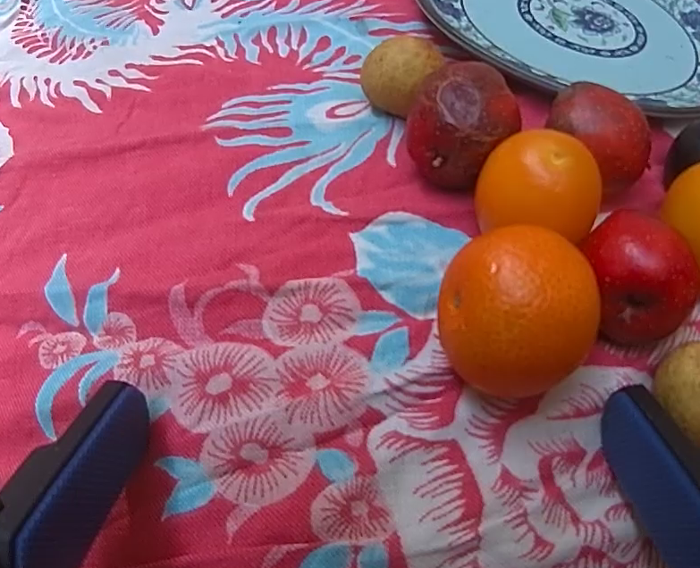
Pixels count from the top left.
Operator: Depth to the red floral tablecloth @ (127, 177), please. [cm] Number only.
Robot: 15.4
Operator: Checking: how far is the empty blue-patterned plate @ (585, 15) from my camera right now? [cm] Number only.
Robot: 19.3
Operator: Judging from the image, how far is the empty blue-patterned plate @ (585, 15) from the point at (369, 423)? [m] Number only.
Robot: 0.187
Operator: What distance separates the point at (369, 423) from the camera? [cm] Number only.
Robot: 11.5
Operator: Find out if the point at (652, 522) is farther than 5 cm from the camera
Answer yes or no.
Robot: yes
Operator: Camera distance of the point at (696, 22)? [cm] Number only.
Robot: 19.0
